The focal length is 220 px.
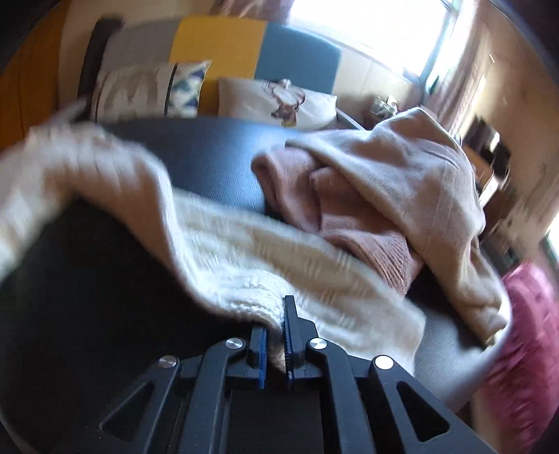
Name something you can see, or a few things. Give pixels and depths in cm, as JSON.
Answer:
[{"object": "black table", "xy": [210, 157], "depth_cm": 23.1}]

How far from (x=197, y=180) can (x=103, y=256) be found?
0.116 metres

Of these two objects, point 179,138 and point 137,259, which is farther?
point 179,138

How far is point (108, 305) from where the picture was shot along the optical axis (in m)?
0.100

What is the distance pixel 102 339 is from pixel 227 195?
157 millimetres

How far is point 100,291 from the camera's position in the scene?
103 millimetres

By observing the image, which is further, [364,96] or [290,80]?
[364,96]

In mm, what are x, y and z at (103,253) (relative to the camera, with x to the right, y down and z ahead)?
(-125, 7, 121)

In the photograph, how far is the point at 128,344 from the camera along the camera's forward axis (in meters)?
0.091

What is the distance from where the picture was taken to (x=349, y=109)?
42.77 inches

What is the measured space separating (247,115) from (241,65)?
0.283 m

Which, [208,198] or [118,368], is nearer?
[118,368]

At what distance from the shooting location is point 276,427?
0.269 ft

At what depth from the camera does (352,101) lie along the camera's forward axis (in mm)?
1047

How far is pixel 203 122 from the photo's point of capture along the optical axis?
310 millimetres

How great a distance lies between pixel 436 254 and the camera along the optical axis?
15.3 cm

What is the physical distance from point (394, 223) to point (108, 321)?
0.220 m

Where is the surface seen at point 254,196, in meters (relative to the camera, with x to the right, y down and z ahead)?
(-0.019, -0.045, 0.200)
